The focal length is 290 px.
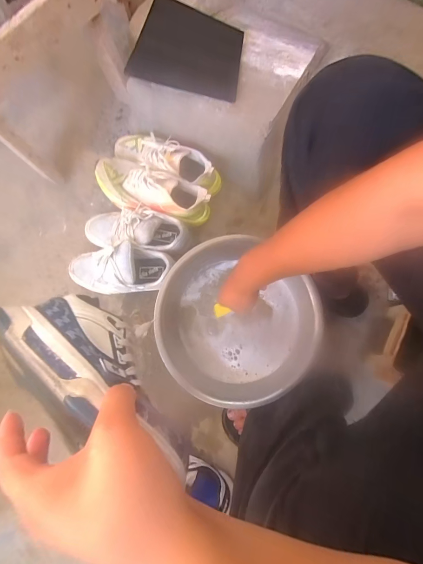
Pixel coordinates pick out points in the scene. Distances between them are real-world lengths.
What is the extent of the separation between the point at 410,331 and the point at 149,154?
0.68m

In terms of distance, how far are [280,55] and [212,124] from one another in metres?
0.38

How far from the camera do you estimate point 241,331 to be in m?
0.72

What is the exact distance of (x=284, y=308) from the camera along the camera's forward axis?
713 millimetres

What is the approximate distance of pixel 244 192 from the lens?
798 mm

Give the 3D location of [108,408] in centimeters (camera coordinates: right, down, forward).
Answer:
(-6.7, 8.2, 20.1)

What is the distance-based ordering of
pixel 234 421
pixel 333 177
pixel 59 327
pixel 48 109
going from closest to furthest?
pixel 59 327, pixel 333 177, pixel 234 421, pixel 48 109

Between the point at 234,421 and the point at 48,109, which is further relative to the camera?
the point at 48,109

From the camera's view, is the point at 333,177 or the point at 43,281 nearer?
the point at 333,177

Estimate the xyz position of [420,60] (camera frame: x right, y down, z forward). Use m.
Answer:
(0.770, -0.814, 1.000)

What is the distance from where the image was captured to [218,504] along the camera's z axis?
567 mm

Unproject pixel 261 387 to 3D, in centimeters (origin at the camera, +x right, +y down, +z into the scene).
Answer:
(11.3, 23.5, 66.7)

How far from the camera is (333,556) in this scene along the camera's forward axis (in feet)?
0.66

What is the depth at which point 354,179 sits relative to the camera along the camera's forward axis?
305mm

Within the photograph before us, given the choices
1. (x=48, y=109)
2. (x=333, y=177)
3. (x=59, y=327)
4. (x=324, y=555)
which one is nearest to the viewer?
(x=324, y=555)

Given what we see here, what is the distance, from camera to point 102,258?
25.71 inches

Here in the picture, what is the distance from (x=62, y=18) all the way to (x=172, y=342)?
682 mm

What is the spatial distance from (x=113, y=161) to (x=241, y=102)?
0.35m

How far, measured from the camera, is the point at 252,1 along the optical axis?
105.7cm

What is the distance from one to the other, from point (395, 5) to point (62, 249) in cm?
144.9

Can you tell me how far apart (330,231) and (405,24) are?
4.179ft

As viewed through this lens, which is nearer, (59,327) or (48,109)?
(59,327)

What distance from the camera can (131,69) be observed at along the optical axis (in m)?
0.63
